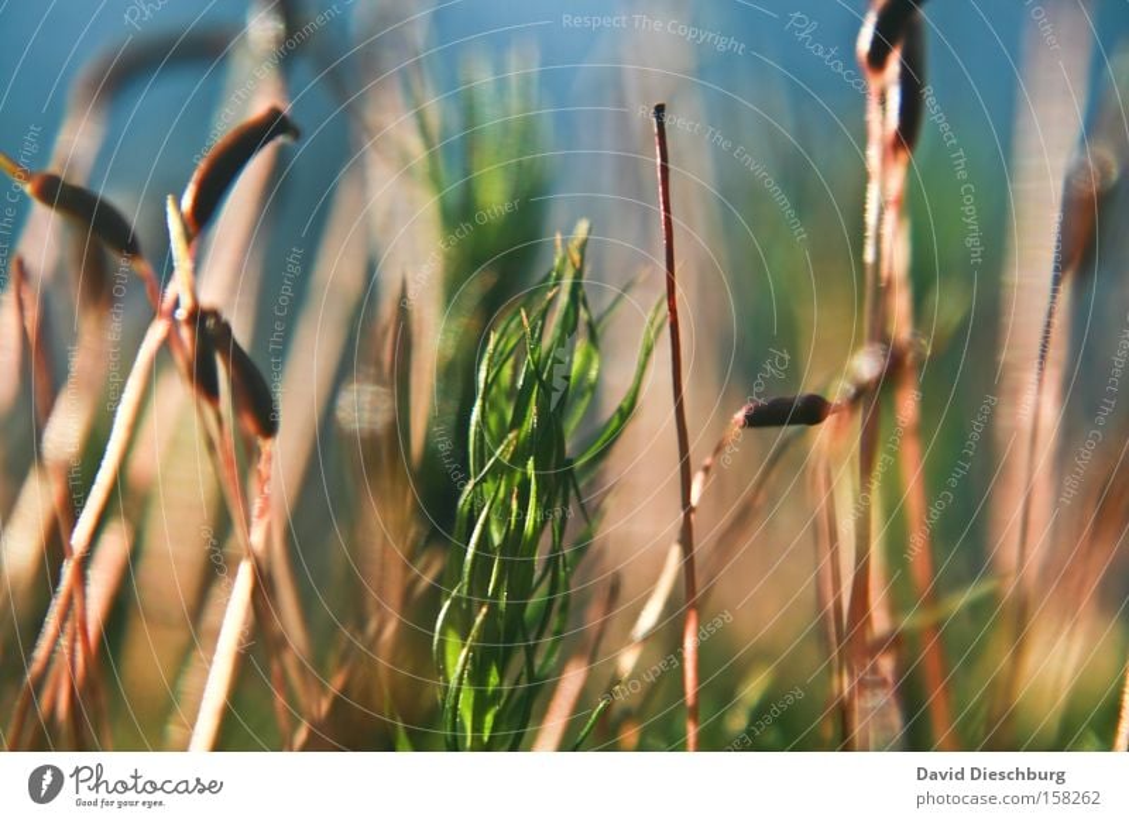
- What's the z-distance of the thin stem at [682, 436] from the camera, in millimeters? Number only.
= 42
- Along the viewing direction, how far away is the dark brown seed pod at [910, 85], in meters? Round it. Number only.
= 0.04
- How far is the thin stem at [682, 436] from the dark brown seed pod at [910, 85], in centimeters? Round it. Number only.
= 1
